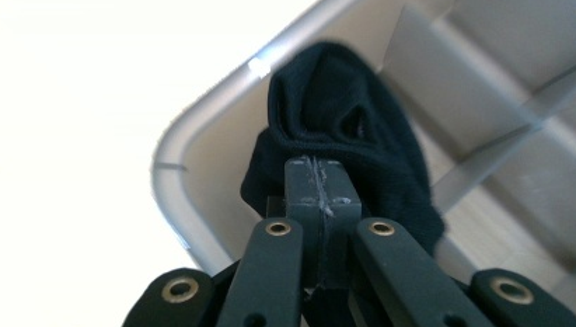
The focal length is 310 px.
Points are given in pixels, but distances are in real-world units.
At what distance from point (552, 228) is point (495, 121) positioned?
0.071 metres

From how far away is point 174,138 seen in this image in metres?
0.095

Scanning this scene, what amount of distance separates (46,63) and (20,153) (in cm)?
6.1

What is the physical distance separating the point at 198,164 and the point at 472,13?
178 millimetres

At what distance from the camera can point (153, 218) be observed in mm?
173

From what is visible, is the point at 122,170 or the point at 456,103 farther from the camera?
the point at 122,170

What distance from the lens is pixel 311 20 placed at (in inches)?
3.96

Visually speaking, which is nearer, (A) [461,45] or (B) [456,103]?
(B) [456,103]

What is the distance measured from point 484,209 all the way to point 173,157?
0.160 metres

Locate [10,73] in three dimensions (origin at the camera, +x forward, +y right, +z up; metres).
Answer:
(0.198, -0.182, 0.059)

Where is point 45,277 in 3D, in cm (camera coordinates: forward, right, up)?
(17.0, -13.7, -6.4)

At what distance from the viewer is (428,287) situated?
0.053 m

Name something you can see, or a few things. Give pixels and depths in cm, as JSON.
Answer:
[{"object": "black sock", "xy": [341, 128], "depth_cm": 9.8}, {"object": "grey bin", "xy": [201, 157], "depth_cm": 10.2}]

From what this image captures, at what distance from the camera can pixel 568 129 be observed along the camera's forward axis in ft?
0.555

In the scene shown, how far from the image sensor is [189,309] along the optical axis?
0.051 m

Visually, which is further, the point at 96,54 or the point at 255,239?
the point at 96,54

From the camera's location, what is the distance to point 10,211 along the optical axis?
0.179 meters

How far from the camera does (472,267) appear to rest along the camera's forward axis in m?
0.157
